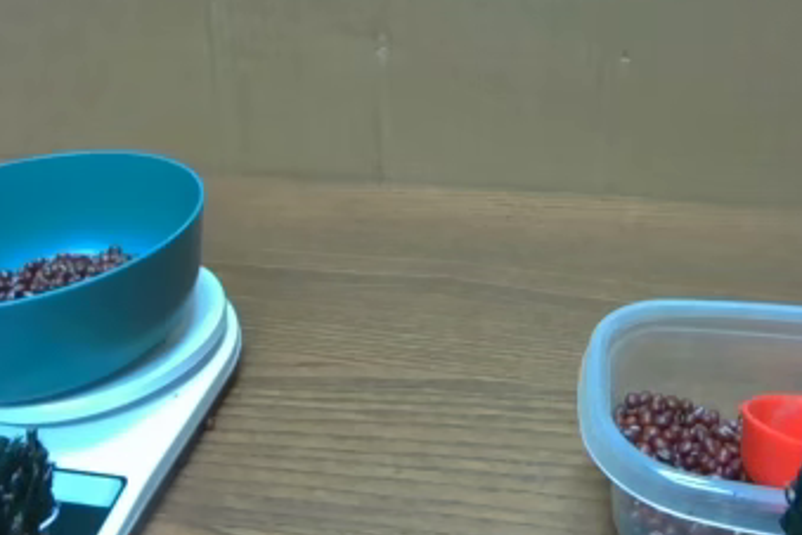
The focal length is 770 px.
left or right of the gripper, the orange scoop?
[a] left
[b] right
[b]

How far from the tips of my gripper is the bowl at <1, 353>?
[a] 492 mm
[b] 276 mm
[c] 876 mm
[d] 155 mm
[b]

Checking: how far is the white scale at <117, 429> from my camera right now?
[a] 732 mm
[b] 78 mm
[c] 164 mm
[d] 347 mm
[d]

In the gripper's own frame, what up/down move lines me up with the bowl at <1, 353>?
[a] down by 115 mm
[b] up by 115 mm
[a]

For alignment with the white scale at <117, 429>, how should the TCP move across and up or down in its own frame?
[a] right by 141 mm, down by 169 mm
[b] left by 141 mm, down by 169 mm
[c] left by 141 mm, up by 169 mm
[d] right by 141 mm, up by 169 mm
[b]

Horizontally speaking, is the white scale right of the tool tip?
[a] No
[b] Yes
[a]

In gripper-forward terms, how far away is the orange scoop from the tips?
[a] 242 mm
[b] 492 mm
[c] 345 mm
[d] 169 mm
[d]

